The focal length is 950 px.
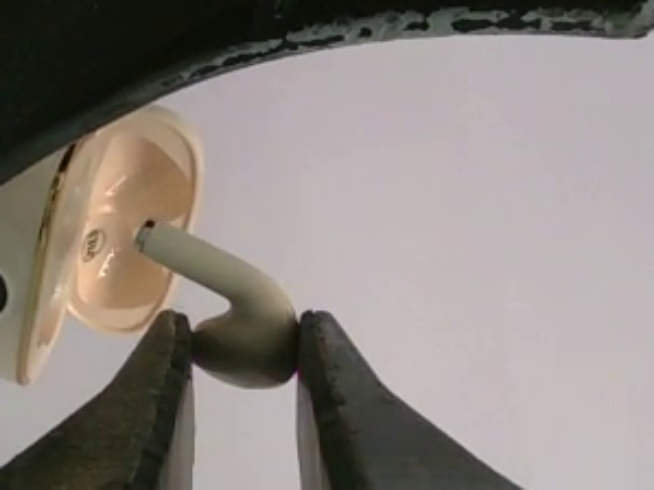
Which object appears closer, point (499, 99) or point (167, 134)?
point (167, 134)

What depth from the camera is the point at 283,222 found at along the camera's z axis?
29.01 inches

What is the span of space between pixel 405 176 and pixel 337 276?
98 mm

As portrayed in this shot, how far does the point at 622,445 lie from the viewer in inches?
31.24

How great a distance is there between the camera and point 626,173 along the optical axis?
0.80 metres

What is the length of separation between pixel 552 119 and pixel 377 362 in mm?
246

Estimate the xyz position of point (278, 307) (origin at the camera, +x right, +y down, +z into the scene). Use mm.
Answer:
(-8, 9, 145)

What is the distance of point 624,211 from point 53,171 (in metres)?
0.71

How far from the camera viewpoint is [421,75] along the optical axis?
0.76 metres

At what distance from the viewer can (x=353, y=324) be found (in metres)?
0.74

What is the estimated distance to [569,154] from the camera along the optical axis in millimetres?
790

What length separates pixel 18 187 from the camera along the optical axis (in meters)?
0.14

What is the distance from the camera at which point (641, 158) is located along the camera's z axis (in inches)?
31.65

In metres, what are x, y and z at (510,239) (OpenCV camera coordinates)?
(0.146, -0.005, 0.776)

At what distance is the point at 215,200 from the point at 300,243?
0.07 meters

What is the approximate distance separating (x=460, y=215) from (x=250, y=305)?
63.6 cm

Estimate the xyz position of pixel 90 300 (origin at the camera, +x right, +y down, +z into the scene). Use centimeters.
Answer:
(-4.7, 1.1, 18.3)

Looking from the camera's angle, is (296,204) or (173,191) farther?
(296,204)

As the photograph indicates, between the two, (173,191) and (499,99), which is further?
(499,99)

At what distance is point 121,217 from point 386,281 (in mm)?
586

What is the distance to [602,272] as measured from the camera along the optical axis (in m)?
0.79
